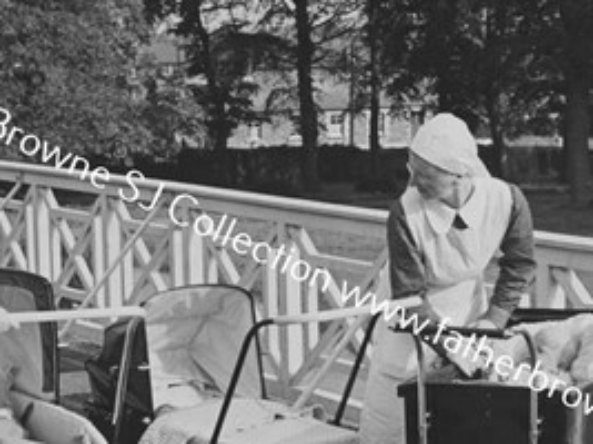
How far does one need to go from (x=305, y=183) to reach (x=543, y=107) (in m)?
9.78

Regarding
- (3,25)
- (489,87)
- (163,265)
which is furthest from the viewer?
(489,87)

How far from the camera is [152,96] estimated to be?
149ft

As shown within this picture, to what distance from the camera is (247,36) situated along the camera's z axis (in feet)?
177

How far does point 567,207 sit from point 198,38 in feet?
56.1

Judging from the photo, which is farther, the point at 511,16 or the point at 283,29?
the point at 283,29

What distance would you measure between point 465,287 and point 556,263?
130 cm

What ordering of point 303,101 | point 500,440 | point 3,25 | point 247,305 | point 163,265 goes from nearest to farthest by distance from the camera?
point 500,440
point 247,305
point 163,265
point 3,25
point 303,101

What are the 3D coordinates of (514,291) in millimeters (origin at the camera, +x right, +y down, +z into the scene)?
(775, 249, 6163)

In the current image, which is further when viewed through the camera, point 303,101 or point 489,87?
point 303,101

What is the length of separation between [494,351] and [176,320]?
148cm

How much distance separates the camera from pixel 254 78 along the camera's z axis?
56229 millimetres

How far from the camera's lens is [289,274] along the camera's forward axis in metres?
9.25

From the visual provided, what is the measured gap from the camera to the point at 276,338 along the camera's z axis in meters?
9.75

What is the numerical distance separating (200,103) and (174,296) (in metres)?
47.9

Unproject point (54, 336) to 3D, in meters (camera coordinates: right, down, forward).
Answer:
(-0.90, 0.43, 6.47)

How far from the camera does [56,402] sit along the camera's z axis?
638 cm

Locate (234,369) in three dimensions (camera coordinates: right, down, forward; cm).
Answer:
(-23, 56, 652)

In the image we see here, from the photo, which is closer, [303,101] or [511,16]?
[511,16]

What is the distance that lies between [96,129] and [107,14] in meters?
2.73

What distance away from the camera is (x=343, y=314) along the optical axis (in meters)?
6.31

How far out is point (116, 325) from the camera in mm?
6573

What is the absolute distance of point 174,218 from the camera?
10472 millimetres
